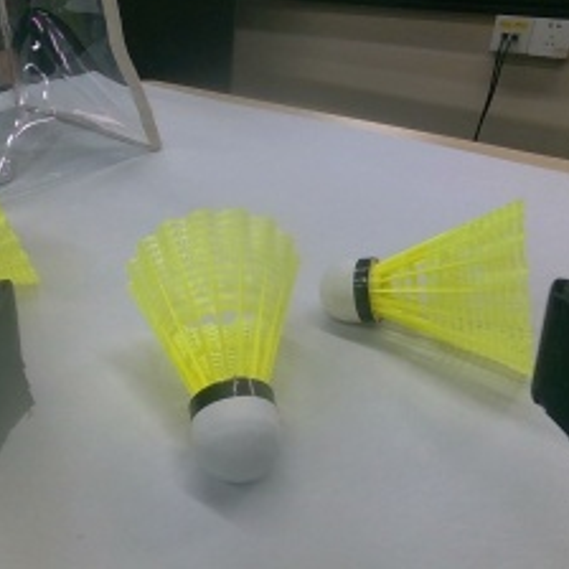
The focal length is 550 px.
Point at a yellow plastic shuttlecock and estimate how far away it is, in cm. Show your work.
Pixel: (212, 270)
Edges: (193, 449), (219, 212)
Size in the image = sqrt((219 - 193)^2 + (449 - 212)^2) = 238 px
Actual size: about 7.6 cm
Depth = focal length * actual size / size in the image = 550 * 7.6 / 238 = 17.6 cm
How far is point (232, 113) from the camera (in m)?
0.53
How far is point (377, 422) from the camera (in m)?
0.18
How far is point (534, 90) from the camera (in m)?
1.26
